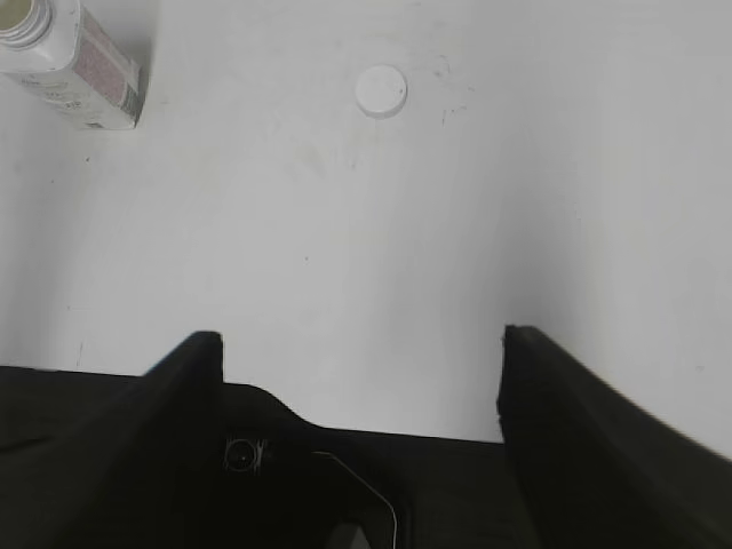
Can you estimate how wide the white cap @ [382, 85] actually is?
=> 3.8 centimetres
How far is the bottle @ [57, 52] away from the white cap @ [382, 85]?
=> 21.9 centimetres
